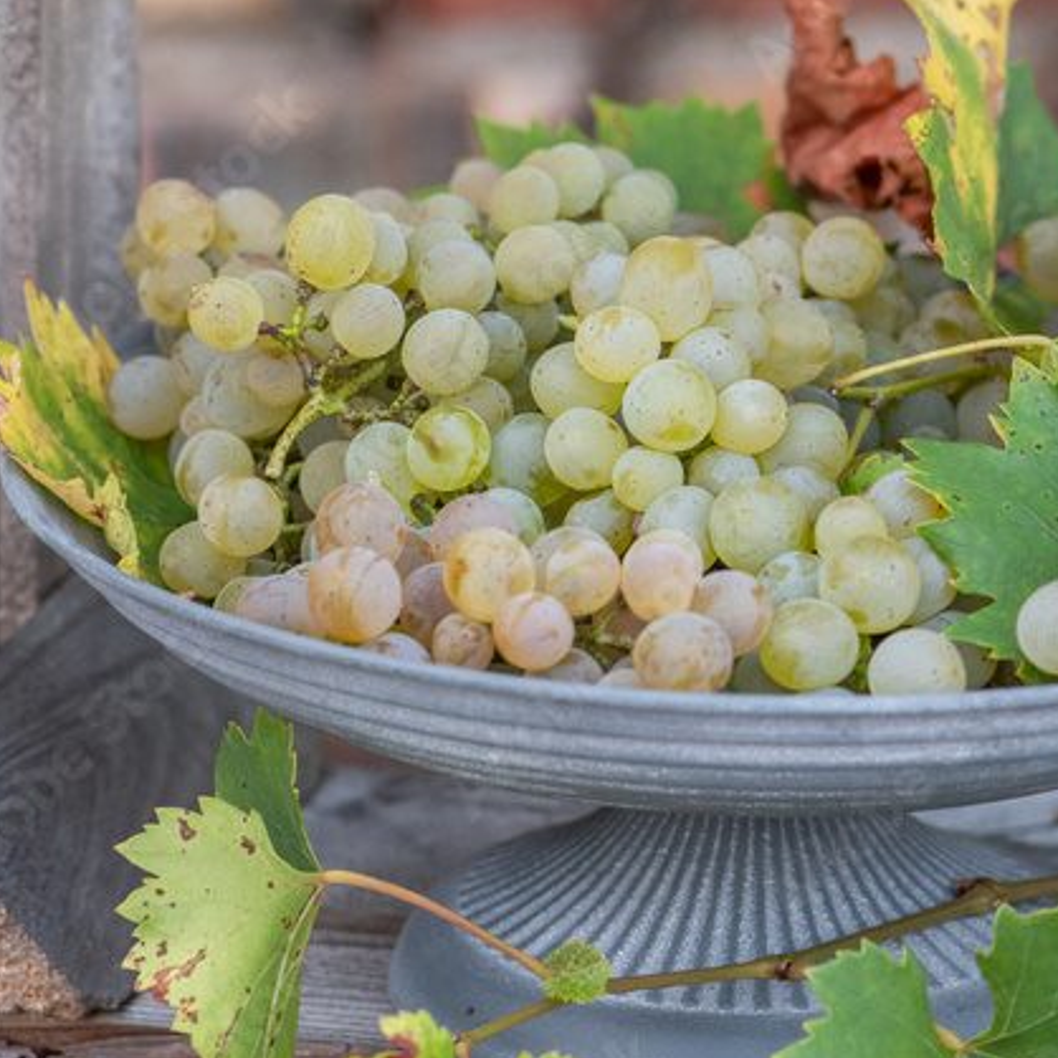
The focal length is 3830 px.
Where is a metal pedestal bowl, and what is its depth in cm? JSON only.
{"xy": [699, 813], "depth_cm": 74.7}
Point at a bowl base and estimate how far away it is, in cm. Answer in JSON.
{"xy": [689, 927], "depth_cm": 76.0}
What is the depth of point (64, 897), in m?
0.807
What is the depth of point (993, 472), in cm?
70.3
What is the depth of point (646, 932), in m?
0.762
